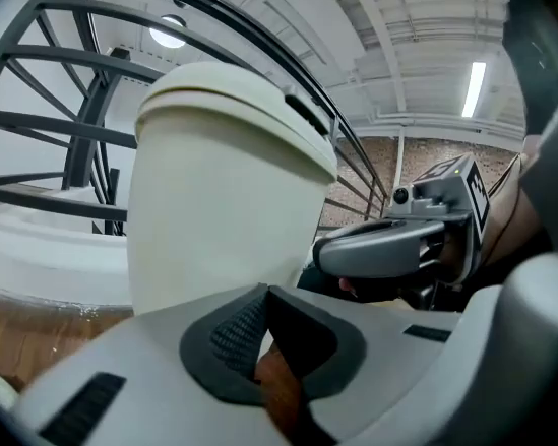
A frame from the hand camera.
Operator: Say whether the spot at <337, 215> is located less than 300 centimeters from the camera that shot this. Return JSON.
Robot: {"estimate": false}
